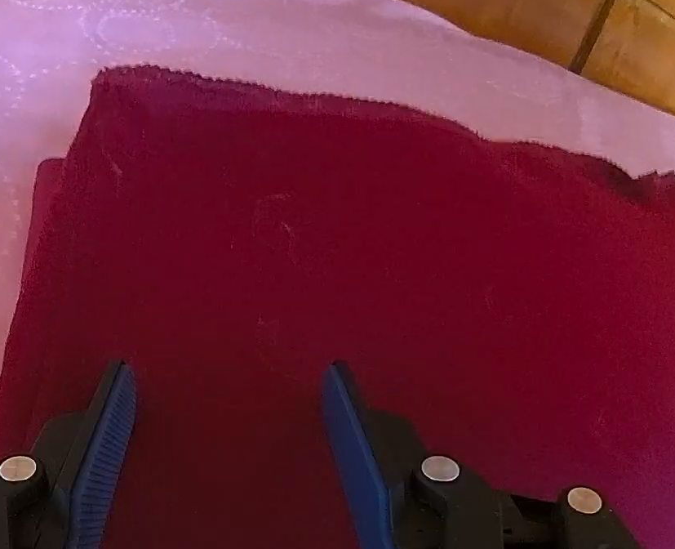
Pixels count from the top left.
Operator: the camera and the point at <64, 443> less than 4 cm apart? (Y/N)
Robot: N
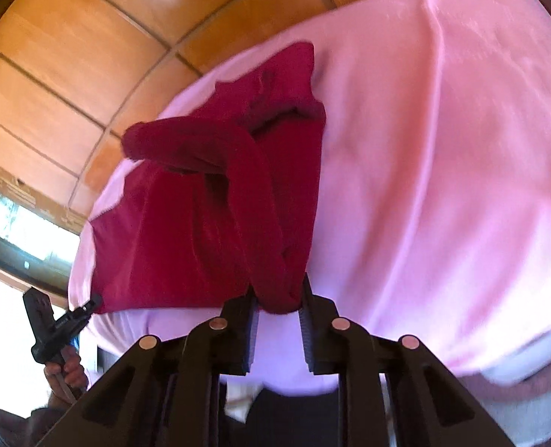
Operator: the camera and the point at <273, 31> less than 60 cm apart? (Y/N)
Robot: Y
